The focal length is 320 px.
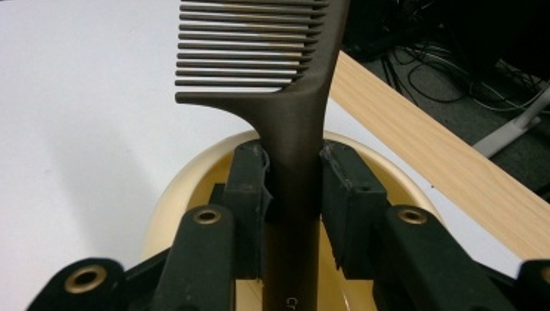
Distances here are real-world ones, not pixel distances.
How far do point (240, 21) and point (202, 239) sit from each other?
0.052 metres

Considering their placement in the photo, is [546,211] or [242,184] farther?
[546,211]

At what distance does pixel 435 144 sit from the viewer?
30.2 centimetres

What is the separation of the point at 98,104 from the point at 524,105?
168.8 centimetres

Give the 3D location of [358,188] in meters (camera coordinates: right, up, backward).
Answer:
(0.018, -0.007, -0.073)

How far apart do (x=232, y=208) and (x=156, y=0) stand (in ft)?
1.251

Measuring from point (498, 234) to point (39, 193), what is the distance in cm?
32.5

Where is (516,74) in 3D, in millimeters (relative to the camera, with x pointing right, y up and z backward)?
(1130, 379, -1525)

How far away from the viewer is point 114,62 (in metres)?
0.287

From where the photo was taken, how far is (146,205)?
0.201 meters

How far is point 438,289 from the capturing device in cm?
5.1

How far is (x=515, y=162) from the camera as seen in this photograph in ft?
4.032

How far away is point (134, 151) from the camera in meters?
0.227

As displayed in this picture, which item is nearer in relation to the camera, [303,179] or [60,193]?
[303,179]

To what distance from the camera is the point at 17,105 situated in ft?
0.781

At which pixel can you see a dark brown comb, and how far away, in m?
(285,59), 0.080 m

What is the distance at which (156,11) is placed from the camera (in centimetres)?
35.5

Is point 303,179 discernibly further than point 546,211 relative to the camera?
No
